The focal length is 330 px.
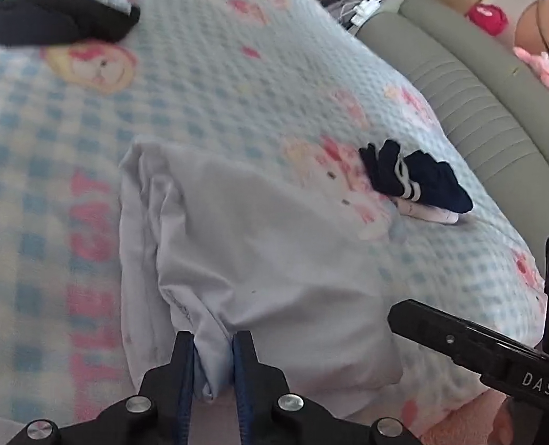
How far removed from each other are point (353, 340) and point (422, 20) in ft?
5.03

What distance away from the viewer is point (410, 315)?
0.16 meters

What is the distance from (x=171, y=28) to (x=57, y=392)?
19.25 inches

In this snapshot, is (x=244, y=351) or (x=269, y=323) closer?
(x=244, y=351)

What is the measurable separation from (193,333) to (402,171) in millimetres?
459

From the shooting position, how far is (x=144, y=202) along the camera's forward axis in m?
0.16

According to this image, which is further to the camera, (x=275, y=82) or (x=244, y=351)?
(x=275, y=82)

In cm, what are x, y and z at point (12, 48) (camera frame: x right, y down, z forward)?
(-23.2, -17.8, 20.0)

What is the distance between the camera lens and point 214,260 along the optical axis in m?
0.14

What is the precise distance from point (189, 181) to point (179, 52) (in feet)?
0.97

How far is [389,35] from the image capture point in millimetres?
1217

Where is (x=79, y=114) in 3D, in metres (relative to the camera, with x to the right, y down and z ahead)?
(-0.137, -0.084, 0.198)

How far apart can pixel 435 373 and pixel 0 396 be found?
36.6 cm

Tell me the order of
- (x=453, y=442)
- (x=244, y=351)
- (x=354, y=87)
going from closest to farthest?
1. (x=244, y=351)
2. (x=453, y=442)
3. (x=354, y=87)

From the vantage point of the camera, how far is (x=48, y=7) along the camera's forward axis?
21.4 centimetres

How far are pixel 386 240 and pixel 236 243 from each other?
23.6cm

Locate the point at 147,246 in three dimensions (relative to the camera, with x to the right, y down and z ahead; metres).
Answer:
(-0.063, 0.012, 0.153)

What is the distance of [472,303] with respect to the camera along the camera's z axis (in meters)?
0.40

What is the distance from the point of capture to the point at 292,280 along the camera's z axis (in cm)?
15.1

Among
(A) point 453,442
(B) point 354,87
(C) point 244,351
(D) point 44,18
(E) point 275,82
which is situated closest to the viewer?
(C) point 244,351

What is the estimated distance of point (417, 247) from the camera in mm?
392

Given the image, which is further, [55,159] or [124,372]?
[55,159]

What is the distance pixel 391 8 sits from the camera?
1258 millimetres
